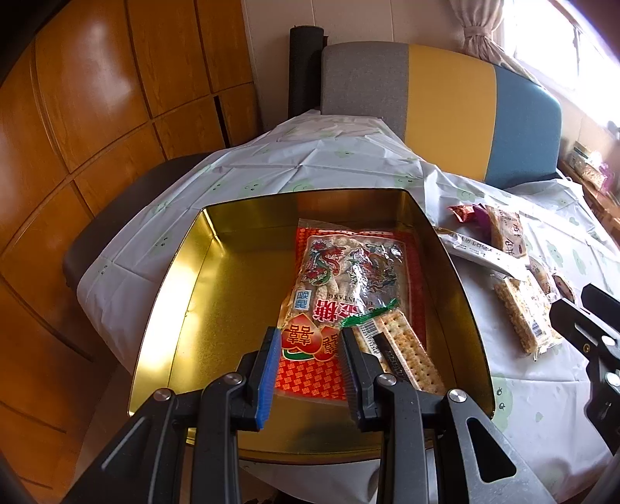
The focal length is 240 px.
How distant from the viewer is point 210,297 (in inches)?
10.08

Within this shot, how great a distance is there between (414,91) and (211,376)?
1051 millimetres

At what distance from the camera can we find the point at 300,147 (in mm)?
506

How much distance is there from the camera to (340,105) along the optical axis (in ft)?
2.692

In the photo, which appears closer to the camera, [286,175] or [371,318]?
[371,318]

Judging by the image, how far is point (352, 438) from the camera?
148mm

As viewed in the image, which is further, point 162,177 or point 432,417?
point 162,177

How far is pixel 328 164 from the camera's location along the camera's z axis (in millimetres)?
443

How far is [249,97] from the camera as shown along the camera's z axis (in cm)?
108.2

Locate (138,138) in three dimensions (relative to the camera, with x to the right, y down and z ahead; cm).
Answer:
(-61.3, -48.1, 60.1)

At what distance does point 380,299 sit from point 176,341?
21.5cm

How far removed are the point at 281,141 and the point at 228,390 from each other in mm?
647

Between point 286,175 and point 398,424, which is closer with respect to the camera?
point 398,424

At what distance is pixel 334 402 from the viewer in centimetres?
16.9

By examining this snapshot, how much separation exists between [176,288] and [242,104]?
1.267m

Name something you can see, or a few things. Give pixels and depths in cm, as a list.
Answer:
- cracker pack (407, 353): 16.6 cm
- large red candy bag (349, 278): 22.8 cm
- gold tin (217, 295): 25.8 cm

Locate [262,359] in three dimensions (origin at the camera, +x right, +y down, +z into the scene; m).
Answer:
(-0.018, 0.035, 0.089)

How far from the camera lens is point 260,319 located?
0.232 meters
